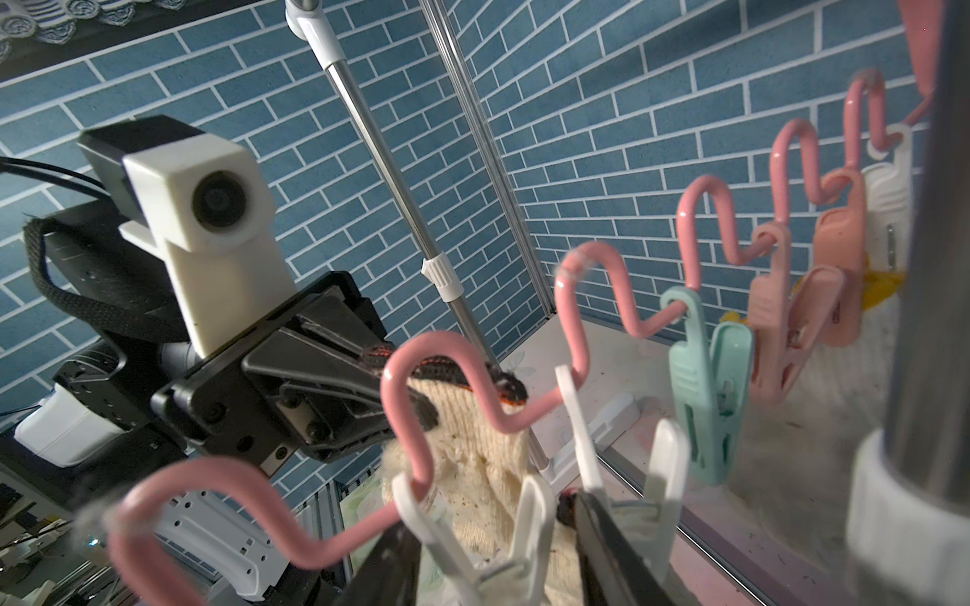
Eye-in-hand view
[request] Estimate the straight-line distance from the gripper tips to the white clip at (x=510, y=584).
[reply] Distance from the claw tips to the white clip at (x=510, y=584) is estimated at 0.018 metres.
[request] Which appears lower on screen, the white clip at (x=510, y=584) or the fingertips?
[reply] In the image, the white clip at (x=510, y=584) appears lower than the fingertips.
